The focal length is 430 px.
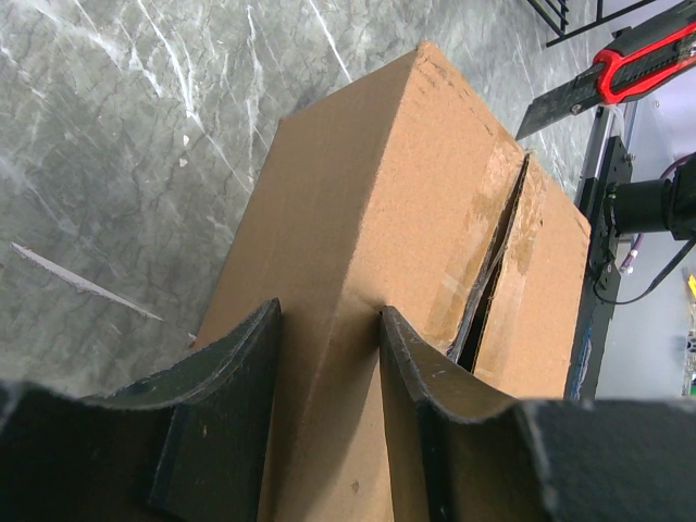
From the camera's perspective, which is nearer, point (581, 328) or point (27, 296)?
point (27, 296)

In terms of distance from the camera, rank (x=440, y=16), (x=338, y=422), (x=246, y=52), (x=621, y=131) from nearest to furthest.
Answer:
(x=338, y=422) → (x=246, y=52) → (x=440, y=16) → (x=621, y=131)

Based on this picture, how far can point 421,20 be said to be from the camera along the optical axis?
0.316 meters

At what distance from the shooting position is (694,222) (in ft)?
1.445

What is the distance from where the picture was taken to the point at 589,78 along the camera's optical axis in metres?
0.198

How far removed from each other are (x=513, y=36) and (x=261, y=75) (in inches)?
11.53

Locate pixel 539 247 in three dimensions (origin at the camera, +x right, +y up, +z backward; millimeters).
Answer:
(95, 8, -209)

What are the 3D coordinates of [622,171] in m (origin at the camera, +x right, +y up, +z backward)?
(0.366, 0.123, -0.559)

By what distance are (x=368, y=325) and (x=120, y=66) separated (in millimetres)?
158

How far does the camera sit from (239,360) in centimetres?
9.3

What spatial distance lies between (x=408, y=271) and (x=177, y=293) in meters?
0.112

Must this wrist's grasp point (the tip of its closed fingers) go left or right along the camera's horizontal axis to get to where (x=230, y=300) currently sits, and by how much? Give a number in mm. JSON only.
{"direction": "left", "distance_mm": 47}

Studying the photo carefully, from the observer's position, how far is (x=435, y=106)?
160 millimetres

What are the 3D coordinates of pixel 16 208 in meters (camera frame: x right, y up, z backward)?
(-0.127, 0.021, -0.161)

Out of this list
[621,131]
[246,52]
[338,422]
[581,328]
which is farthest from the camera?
[621,131]

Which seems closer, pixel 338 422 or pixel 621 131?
pixel 338 422

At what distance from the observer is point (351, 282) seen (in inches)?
5.33

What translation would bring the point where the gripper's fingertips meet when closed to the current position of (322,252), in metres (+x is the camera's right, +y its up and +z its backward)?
(-0.003, 0.021, 0.000)

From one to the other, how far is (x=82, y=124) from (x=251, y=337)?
0.439ft

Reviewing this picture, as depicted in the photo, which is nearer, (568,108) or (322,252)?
(322,252)

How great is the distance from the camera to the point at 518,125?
1.329 ft

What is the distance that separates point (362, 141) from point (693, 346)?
0.933 metres

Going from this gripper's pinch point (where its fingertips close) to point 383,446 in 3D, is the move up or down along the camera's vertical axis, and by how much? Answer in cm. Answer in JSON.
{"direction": "down", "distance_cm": 4.4}

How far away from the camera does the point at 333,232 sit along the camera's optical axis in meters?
0.149

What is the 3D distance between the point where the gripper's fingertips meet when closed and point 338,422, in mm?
36

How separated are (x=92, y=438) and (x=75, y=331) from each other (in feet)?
0.506

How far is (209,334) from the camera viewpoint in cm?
19.4
